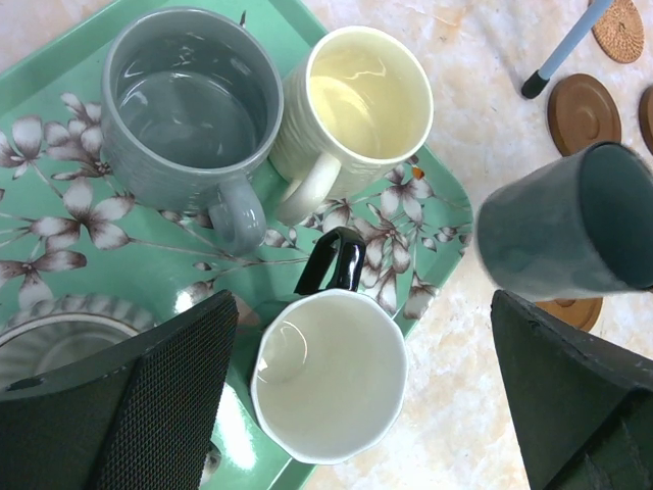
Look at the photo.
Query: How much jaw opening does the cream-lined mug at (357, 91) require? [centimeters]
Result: About 8.2 centimeters
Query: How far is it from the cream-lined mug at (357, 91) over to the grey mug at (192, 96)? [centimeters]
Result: About 12.4 centimeters
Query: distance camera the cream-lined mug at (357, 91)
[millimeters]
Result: About 348 millimeters
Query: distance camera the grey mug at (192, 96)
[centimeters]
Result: About 30.3 centimeters
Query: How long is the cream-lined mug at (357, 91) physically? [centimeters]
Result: About 12.1 centimeters
